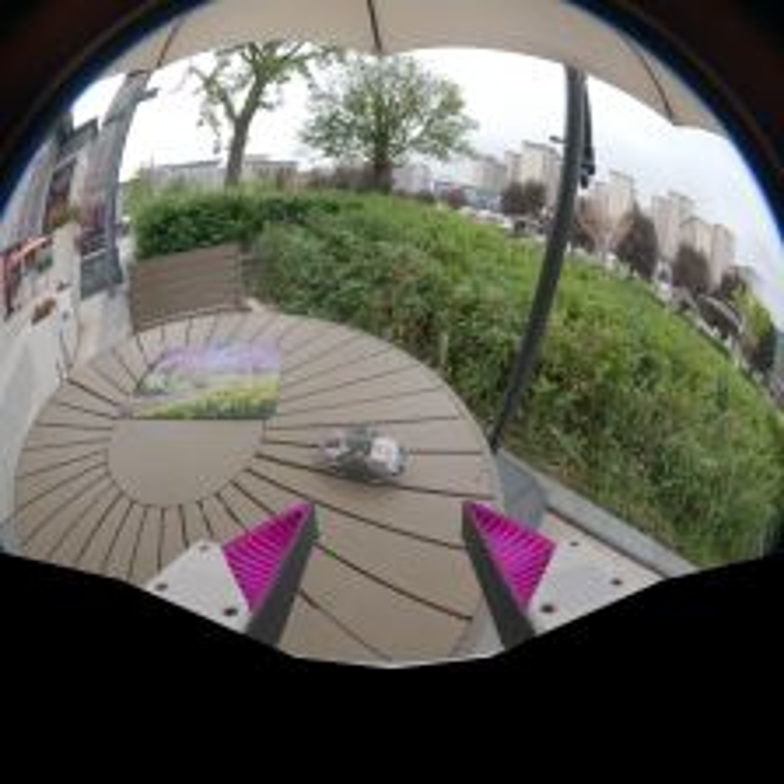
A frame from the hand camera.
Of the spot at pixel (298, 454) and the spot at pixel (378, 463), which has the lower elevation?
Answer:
The spot at pixel (298, 454)
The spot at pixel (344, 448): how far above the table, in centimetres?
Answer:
2.5 centimetres
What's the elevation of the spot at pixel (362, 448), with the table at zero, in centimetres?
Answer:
3.2 centimetres
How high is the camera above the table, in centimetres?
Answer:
27.0 centimetres
